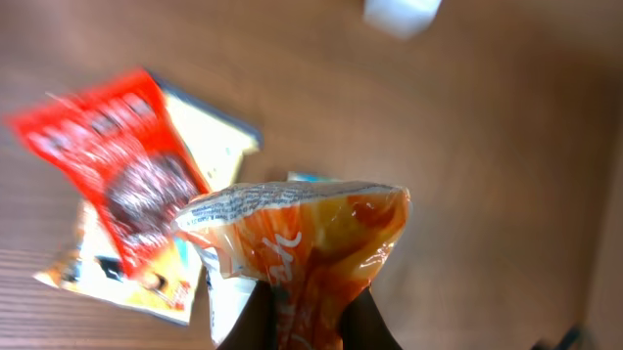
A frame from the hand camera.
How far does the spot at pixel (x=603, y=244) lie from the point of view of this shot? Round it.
roughly 0.80 metres
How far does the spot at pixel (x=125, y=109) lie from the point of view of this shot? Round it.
roughly 0.28 metres
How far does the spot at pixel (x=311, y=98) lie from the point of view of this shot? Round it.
roughly 0.41 metres
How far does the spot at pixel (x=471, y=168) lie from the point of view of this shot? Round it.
roughly 0.56 metres
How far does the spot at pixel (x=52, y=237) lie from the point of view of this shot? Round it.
roughly 0.30 metres
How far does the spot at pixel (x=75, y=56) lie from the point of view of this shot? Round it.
roughly 0.30 metres
